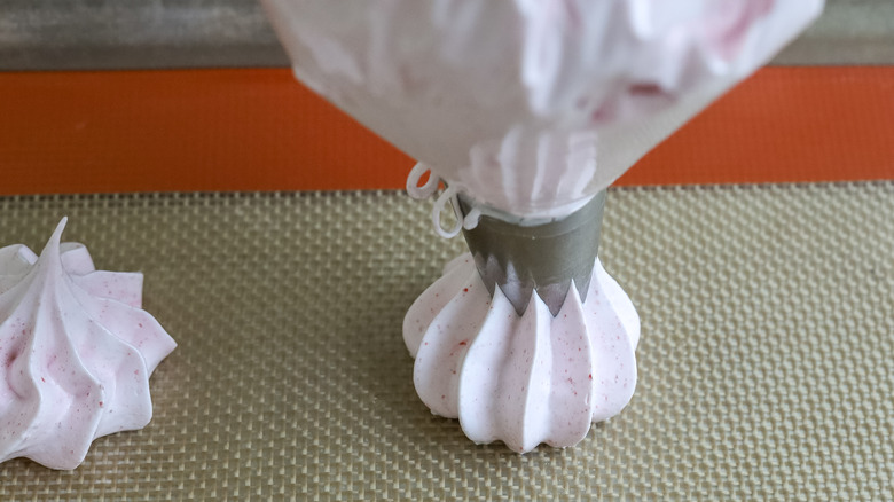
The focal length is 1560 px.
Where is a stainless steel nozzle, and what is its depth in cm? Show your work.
Location: (536, 253)
Opposite edges: (475, 257), (597, 250)
Size in the image = √((597 − 475)² + (257 − 250)²) = 122 px
True size ≈ 2.0 cm
Depth = focal length × true size / size in the image = 1560 × 2.0 / 122 = 25.6 cm
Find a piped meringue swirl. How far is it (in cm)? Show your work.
Location: (523, 359)
Opposite edges: (406, 343), (635, 370)
Size in the image = √((635 − 406)² + (370 − 343)²) = 231 px
True size ≈ 4.0 cm
Depth = focal length × true size / size in the image = 1560 × 4.0 / 231 = 27.0 cm
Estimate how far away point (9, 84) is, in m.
0.346
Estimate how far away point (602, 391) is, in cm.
27.8
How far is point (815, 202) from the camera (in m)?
0.318
